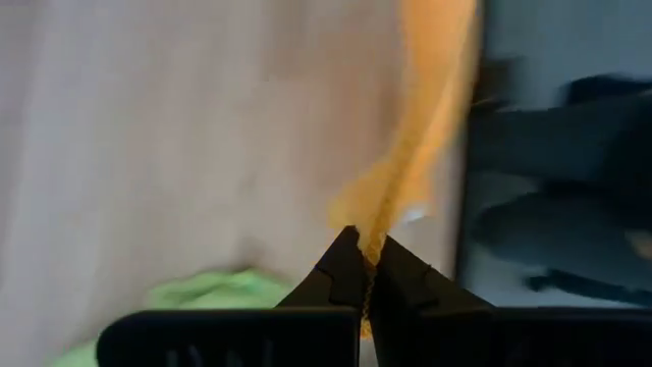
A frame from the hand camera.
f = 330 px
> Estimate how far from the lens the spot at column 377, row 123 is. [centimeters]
Roughly 37.8 centimetres from the viewpoint.
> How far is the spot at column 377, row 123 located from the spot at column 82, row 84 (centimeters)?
32.8 centimetres
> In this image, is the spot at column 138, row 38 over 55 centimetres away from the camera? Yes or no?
No.
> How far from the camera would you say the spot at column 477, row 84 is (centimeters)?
It's about 38.8 centimetres away.
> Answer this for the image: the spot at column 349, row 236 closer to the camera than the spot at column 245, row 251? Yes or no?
Yes.
